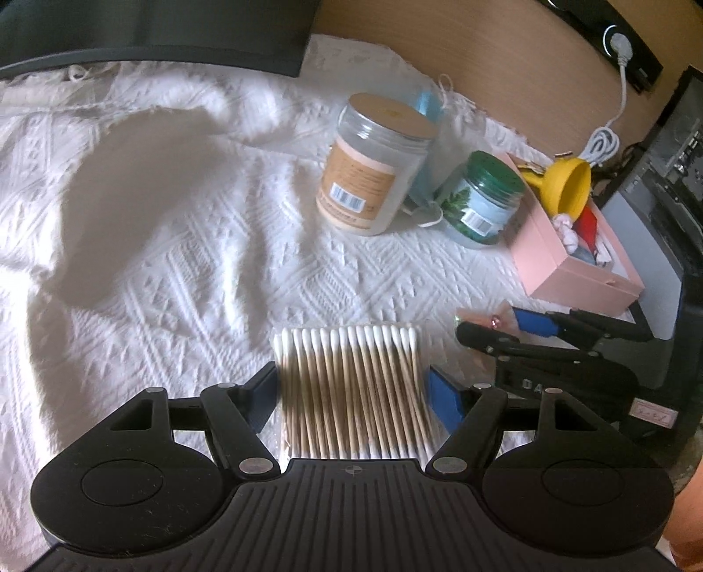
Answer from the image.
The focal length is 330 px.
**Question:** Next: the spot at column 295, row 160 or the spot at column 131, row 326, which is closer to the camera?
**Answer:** the spot at column 131, row 326

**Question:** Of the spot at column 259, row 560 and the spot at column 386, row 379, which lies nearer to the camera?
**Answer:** the spot at column 259, row 560

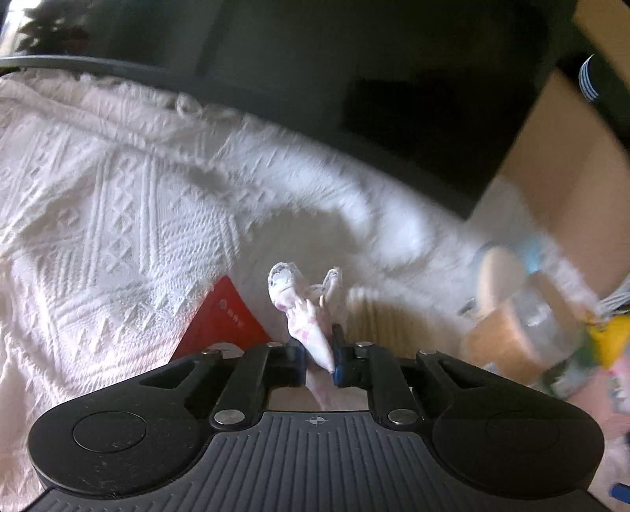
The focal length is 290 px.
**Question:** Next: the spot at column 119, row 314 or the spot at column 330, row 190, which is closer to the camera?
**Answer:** the spot at column 119, row 314

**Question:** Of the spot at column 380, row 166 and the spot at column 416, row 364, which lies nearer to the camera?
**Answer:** the spot at column 416, row 364

